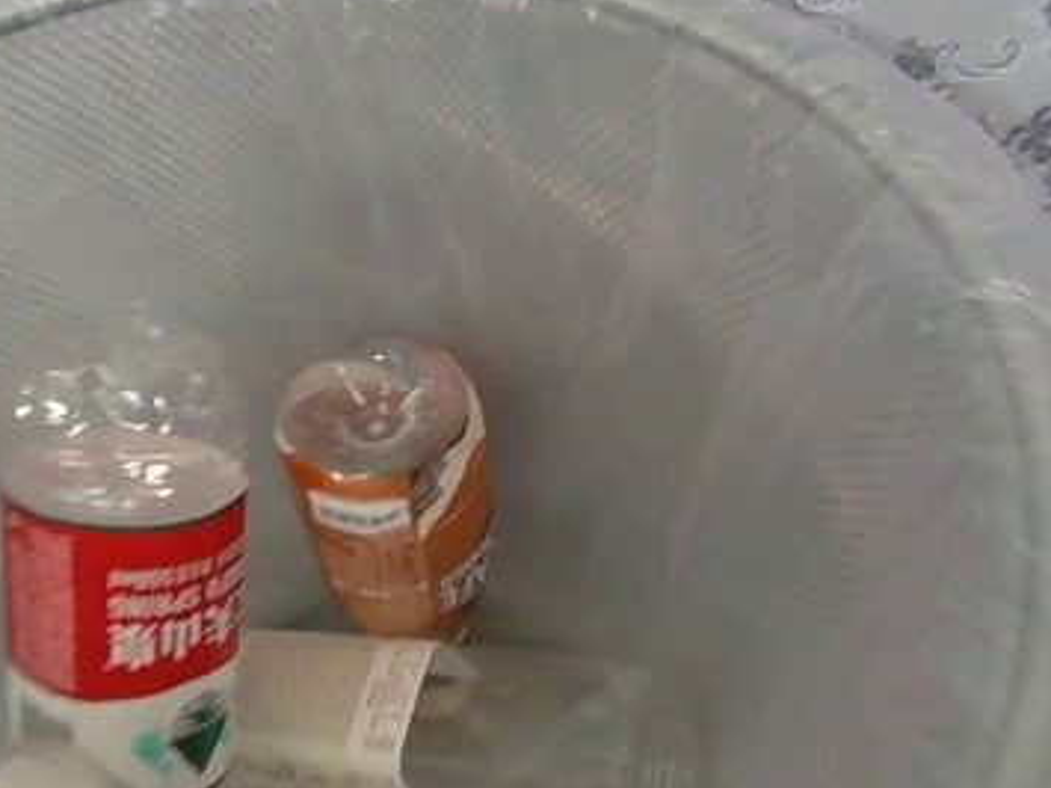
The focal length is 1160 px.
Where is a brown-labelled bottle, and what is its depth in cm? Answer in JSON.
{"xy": [392, 493], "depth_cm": 31.8}
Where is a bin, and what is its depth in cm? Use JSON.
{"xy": [836, 321], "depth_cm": 22.1}
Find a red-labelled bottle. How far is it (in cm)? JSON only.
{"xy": [125, 588], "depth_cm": 29.0}
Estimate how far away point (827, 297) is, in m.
0.22
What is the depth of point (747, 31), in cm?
22.9
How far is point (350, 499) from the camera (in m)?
0.32
